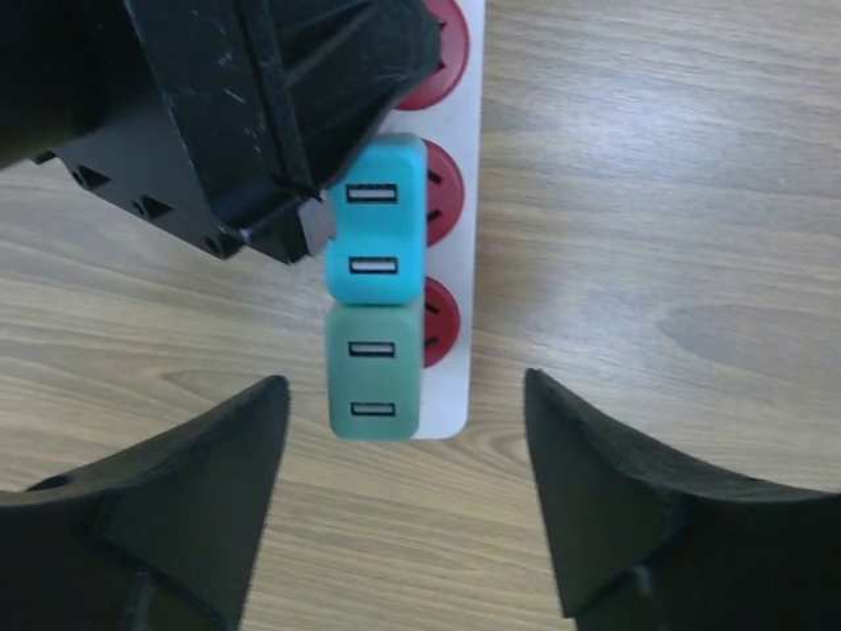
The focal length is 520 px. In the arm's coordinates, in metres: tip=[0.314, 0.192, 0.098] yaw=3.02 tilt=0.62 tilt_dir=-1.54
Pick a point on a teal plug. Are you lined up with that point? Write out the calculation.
Teal plug: pixel (375, 342)
Spot straight below the gripper: (404, 386)
Error right in the picture ≈ -0.007 m
Error up in the picture ≈ 0.014 m
Picture right, in the arm's axes = (cos(yaw), sin(yaw)) = (cos(3.02), sin(3.02)) = (-0.993, 0.121)
Picture up, in the arm's axes = (-sin(yaw), cos(yaw)) = (-0.121, -0.993)
Move = error right × picture right + error up × picture up = -0.007 × (-0.993, 0.121) + 0.014 × (-0.121, -0.993) = (0.005, -0.015) m
Goal = tip + move = (0.314, 0.192) + (0.005, -0.015) = (0.319, 0.177) m
Distance to move = √(0.005² + (-0.015)²) = 0.016 m
Lined up (within 0.02 m)? 0.016 < 0.02, so yes
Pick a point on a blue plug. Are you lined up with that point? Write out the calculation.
Blue plug: pixel (377, 249)
Spot straight below the gripper: (404, 386)
Error right in the picture ≈ -0.006 m
Error up in the picture ≈ 0.041 m
Picture right, in the arm's axes = (cos(yaw), sin(yaw)) = (cos(3.02), sin(3.02)) = (-0.993, 0.121)
Picture up, in the arm's axes = (-sin(yaw), cos(yaw)) = (-0.121, -0.993)
Move = error right × picture right + error up × picture up = -0.006 × (-0.993, 0.121) + 0.041 × (-0.121, -0.993) = (0.001, -0.041) m
Goal = tip + move = (0.314, 0.192) + (0.001, -0.041) = (0.315, 0.151) m
Distance to move = √(0.001² + (-0.041)²) = 0.041 m
Lined up (within 0.02 m)? 0.041 ≥ 0.02, so no
